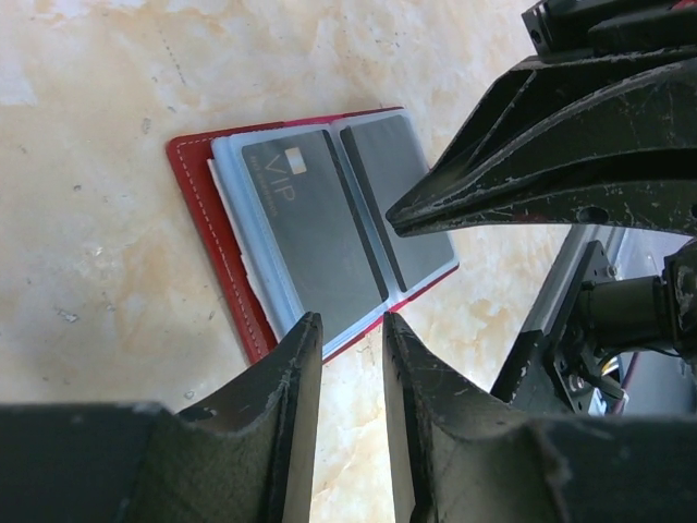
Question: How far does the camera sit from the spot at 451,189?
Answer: ~0.179 meters

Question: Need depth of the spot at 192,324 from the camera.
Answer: ~0.167 meters

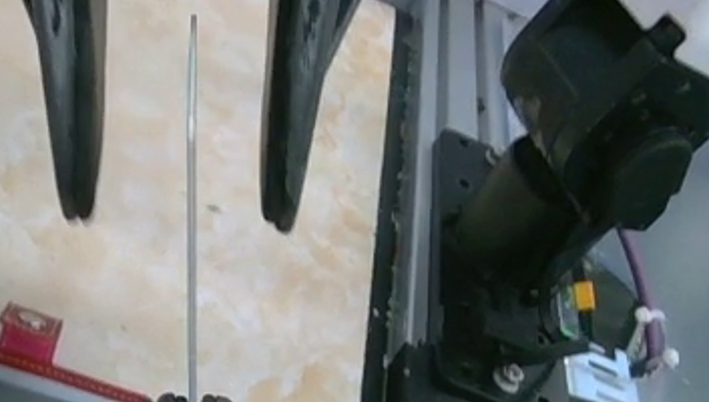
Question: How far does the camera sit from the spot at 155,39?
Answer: ~0.491 meters

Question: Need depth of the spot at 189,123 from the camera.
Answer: ~0.439 meters

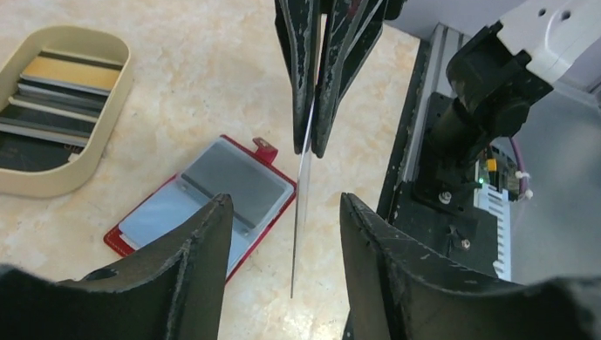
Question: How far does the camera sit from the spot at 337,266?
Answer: ~0.351 meters

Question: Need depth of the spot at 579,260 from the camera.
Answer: ~0.430 meters

